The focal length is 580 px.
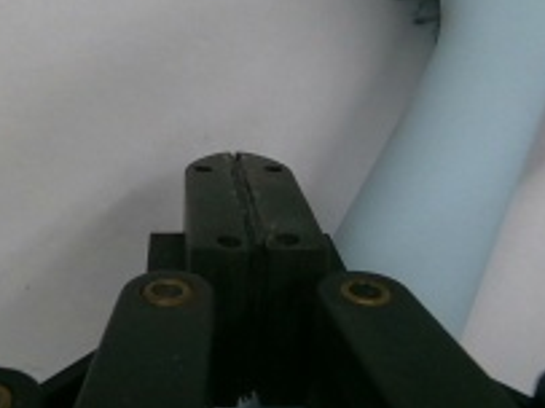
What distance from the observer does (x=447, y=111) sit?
9.9cm

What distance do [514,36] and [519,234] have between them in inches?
1.76

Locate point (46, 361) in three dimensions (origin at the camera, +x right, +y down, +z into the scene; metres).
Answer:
(-0.044, 0.031, 0.109)

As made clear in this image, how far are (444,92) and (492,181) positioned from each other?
0.016 m

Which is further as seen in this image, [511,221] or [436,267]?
[511,221]

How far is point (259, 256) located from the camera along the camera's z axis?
0.273 ft

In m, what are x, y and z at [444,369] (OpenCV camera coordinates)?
(0.018, 0.017, 0.064)

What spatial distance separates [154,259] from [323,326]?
0.030 meters

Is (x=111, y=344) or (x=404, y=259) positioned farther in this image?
(x=404, y=259)

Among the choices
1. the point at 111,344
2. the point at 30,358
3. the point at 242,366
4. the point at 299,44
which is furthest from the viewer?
the point at 299,44

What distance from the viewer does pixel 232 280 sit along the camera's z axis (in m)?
0.081

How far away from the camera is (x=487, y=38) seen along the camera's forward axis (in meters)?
0.102

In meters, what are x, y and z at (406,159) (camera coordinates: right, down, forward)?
(0.021, -0.007, 0.099)

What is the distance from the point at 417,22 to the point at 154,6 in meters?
0.059

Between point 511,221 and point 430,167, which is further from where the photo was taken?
point 511,221

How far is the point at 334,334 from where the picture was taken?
7.2cm

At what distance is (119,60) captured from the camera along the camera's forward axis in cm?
12.5

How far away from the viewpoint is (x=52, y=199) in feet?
0.382

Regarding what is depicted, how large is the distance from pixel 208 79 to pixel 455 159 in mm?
55

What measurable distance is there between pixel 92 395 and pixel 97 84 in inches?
3.27

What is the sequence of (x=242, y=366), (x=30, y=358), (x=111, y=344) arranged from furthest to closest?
1. (x=30, y=358)
2. (x=242, y=366)
3. (x=111, y=344)

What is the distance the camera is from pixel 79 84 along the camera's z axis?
0.122m

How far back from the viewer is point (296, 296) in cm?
8.2
